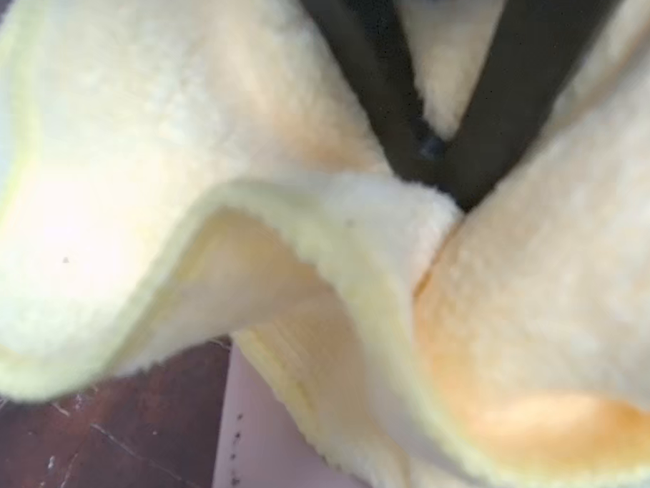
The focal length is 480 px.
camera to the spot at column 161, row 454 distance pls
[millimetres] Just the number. 133
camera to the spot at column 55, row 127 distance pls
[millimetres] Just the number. 83
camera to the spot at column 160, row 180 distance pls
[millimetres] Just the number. 82
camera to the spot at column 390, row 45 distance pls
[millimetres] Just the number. 75
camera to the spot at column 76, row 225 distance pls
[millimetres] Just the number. 82
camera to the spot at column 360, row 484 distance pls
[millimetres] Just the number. 78
